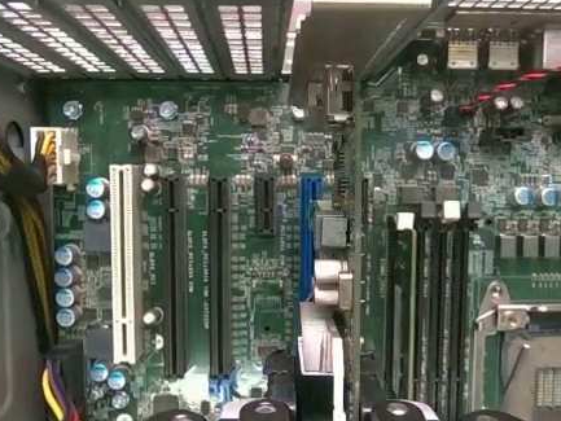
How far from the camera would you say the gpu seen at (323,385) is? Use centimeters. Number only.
12.0
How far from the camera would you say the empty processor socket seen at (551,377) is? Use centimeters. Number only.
23.8
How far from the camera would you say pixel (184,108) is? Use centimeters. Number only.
22.9
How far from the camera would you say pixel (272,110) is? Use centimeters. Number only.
23.0
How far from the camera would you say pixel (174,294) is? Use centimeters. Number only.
23.0
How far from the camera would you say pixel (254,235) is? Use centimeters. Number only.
23.2
